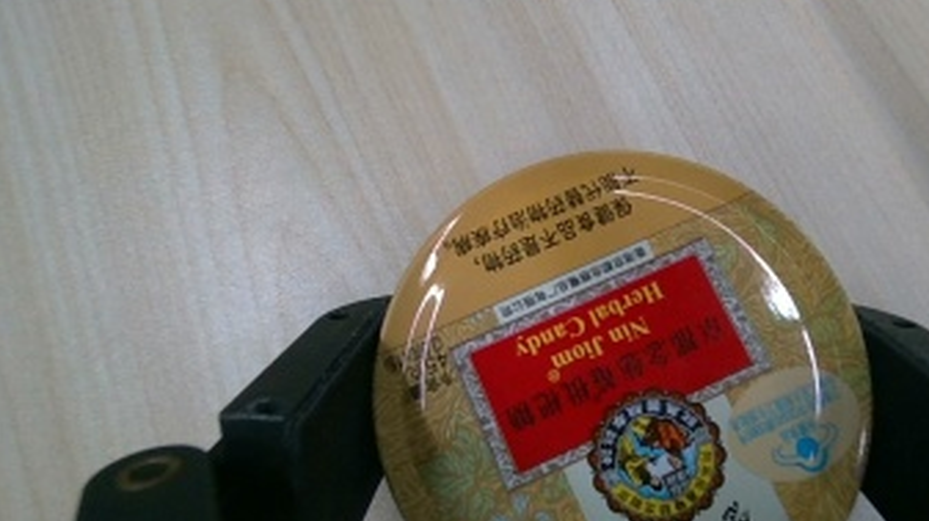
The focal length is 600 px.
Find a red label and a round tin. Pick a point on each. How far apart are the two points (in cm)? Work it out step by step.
Red label: pixel (643, 337), depth ≈ 7.7 cm
Round tin: pixel (621, 406), depth ≈ 7.5 cm
Difference in the image plane ≈ 0.9 cm
Depth difference = 7.7 − 7.5 = 0.2 cm
Straight-line distance = √(difference in the image plane² + depth difference²) = √(0.9² + 0.2²) = 0.9 cm
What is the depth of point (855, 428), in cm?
7.5
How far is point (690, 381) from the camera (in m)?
0.08
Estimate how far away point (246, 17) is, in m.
0.13
